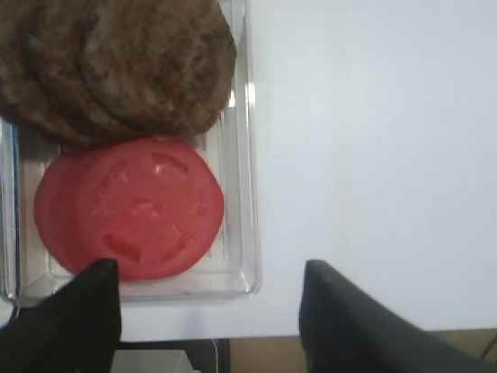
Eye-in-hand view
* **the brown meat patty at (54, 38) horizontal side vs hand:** left
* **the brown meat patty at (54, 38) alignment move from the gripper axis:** left by 7 cm, up by 6 cm
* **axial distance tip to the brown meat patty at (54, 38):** 11 cm
